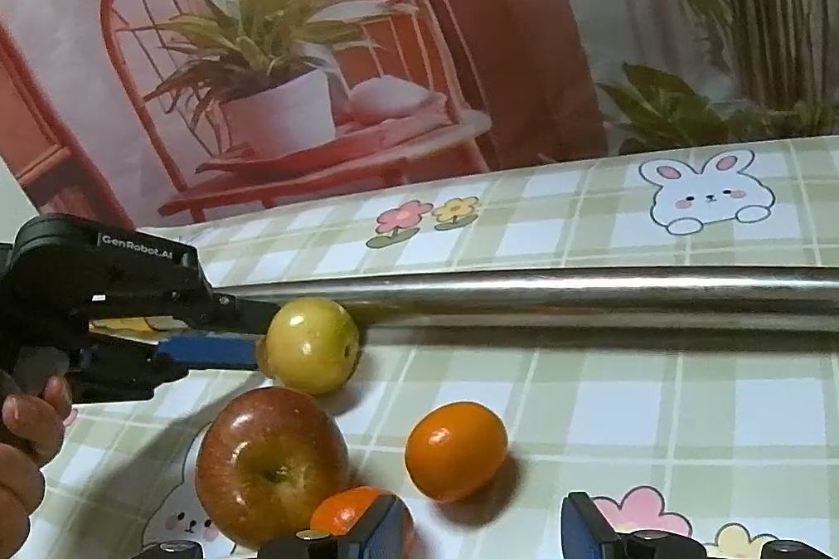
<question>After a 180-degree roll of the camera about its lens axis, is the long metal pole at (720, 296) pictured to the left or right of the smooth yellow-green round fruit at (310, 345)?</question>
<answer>Left.</answer>
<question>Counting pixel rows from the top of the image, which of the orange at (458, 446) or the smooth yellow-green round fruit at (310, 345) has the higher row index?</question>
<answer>The orange.</answer>
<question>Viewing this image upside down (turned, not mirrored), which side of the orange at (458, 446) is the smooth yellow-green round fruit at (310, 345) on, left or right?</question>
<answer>Right.</answer>
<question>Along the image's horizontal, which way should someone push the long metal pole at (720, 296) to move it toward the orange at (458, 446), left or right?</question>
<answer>Left.</answer>
